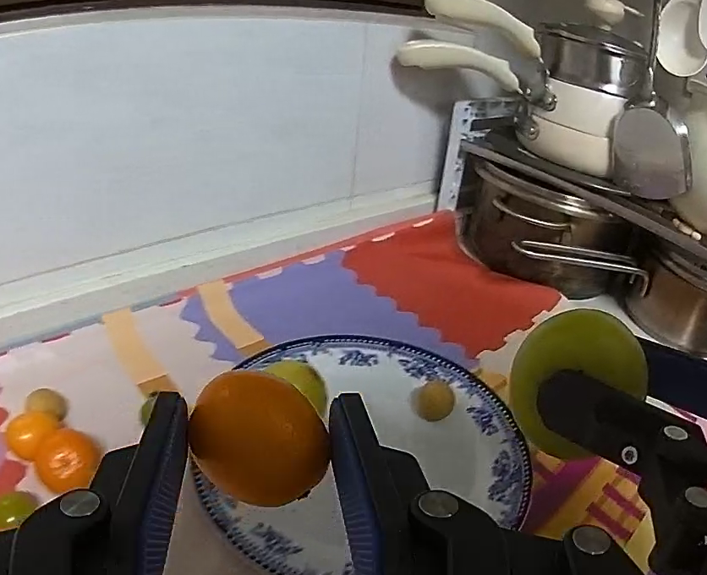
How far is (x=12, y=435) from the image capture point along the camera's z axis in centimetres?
25.5

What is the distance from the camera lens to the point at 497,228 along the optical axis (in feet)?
1.76

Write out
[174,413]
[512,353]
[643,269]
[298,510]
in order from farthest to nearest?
1. [643,269]
2. [512,353]
3. [298,510]
4. [174,413]

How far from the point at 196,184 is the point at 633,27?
1.579 ft

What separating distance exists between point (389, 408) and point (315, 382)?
71mm

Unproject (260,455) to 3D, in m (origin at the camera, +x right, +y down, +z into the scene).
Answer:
(-0.020, 0.037, 0.109)

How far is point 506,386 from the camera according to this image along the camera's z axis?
401mm

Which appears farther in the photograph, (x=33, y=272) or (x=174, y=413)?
(x=33, y=272)

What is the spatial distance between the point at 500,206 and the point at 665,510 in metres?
0.41

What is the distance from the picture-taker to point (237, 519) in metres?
0.26

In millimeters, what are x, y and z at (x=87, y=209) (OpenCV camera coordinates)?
(-197, -59, 349)

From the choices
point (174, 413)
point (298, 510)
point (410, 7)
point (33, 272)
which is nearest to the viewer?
point (174, 413)

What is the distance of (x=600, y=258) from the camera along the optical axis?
0.49 metres

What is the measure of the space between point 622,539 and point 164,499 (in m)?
0.32

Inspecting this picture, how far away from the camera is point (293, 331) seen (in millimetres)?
429

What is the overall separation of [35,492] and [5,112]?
248mm

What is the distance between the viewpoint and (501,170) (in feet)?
1.71

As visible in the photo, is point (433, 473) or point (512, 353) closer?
point (433, 473)

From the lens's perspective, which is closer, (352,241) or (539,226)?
(539,226)

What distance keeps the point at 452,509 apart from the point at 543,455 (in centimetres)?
30.2

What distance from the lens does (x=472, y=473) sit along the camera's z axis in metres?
0.32

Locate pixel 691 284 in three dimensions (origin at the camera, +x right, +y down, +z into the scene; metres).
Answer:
(0.342, -0.001, 0.442)

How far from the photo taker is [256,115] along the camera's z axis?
0.41m
